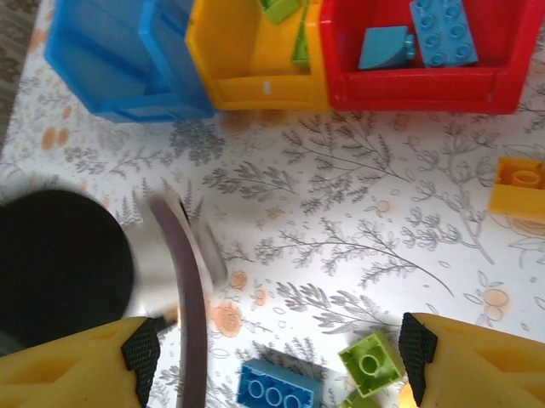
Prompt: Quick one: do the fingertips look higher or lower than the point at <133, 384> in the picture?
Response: higher

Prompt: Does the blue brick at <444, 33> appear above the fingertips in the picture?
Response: yes

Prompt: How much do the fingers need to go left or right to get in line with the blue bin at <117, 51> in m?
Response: left 0.178 metres

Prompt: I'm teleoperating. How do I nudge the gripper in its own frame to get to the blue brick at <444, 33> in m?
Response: right 0.119 metres / up 0.083 metres / forward 0.190 metres

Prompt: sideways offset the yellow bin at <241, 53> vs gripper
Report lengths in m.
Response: left 0.032 metres

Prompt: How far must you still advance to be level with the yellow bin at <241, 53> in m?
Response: about 0.287 metres

